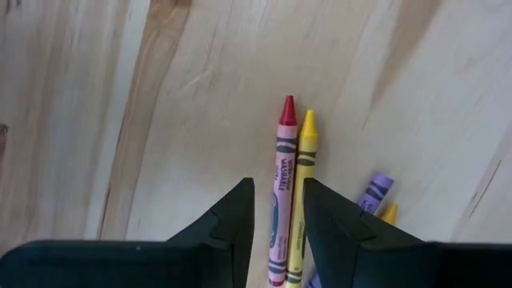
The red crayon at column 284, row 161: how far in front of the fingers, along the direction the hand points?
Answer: Around 0.7 centimetres
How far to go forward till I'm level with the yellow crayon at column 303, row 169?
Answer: Around 0.7 centimetres
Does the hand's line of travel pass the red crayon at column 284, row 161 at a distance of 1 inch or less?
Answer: Yep
